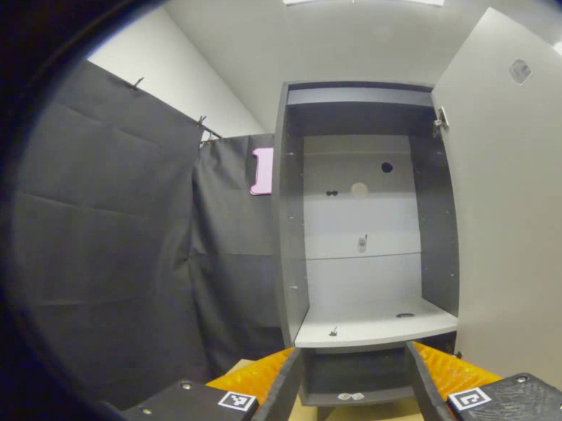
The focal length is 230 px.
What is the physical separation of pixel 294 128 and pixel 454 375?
607mm

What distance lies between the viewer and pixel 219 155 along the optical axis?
1257mm

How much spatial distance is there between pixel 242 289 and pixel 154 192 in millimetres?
641

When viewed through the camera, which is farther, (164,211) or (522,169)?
(164,211)

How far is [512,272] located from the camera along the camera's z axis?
0.173 metres

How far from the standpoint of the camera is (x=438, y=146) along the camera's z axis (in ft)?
1.383

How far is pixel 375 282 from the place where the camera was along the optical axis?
2.006ft

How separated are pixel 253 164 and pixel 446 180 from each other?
99.7cm

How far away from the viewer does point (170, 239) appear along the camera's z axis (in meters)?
0.979

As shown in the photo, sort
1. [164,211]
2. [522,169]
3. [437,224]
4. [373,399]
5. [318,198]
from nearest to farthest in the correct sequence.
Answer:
1. [522,169]
2. [373,399]
3. [437,224]
4. [318,198]
5. [164,211]

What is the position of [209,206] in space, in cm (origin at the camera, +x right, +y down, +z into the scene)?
(-36.8, -2.5, 114.5)

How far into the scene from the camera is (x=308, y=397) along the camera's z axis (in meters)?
0.358

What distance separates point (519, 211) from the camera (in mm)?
169

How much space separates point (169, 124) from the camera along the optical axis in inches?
40.95

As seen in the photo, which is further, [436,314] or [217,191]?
[217,191]

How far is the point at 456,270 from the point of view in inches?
13.98

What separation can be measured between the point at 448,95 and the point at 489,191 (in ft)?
0.846

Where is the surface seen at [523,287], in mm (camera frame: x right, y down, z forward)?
(289, 106, 145)

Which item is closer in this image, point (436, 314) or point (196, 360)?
point (436, 314)

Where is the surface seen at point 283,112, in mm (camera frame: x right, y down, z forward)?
(-7, -236, 451)

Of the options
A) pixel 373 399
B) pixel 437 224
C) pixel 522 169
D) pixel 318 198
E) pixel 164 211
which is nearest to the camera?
pixel 522 169

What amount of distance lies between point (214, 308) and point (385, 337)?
2.890ft

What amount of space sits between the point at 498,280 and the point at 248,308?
982 mm
